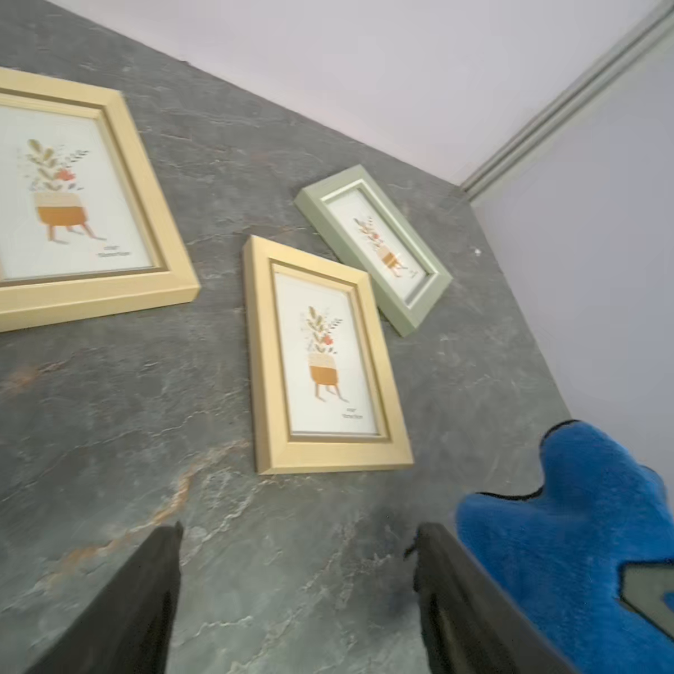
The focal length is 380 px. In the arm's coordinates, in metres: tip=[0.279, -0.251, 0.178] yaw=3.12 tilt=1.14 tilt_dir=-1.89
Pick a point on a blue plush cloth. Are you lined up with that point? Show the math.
Blue plush cloth: at (554, 543)
Going straight down, the gripper lands at: (134, 575)
Gap right in the image ≈ 0.161 m
Gap up in the image ≈ 0.009 m
Image right, in the arm's axes = (cos(yaw), sin(yaw)) = (cos(3.12), sin(3.12)) = (-1.000, 0.022)
Image up, in the arm's axes = (-sin(yaw), cos(yaw)) = (-0.022, -1.000)
Move = gap right · image right + gap up · image up = 0.161 · (-1.000, 0.022) + 0.009 · (-0.022, -1.000) = (-0.161, -0.005) m
New position = tip + move = (0.279, -0.251) + (-0.161, -0.005) = (0.118, -0.256) m
Distance to move = √((-0.161)² + (-0.005)²) = 0.161 m
Lined up (within 0.02 m)? 0.161 ≥ 0.02, so no
